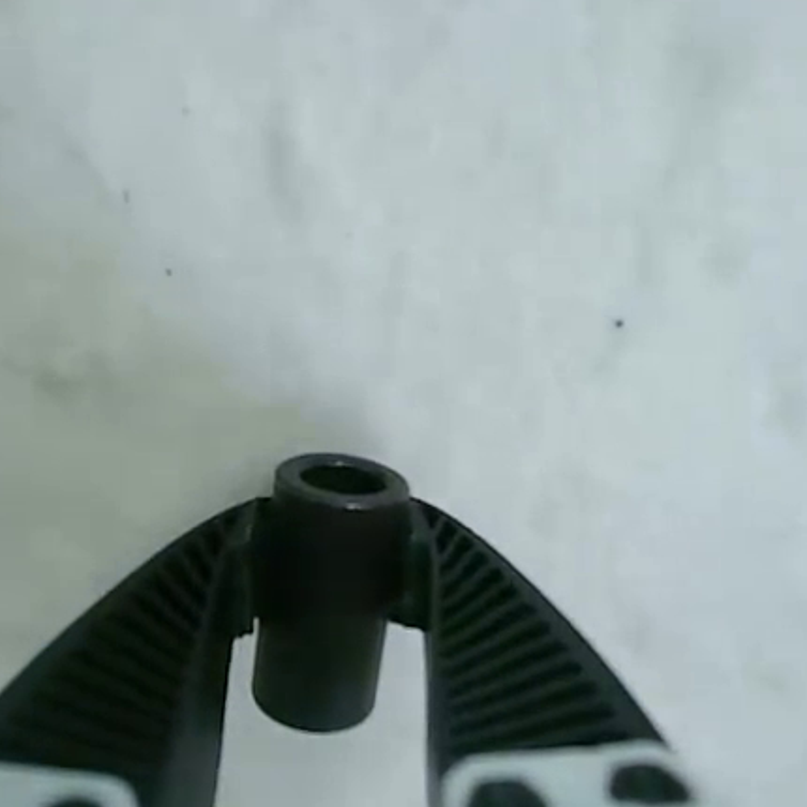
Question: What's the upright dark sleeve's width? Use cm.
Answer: 2.2 centimeters

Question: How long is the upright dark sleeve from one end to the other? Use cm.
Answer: 3.8 centimeters

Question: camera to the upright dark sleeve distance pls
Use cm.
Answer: 11.4 centimeters

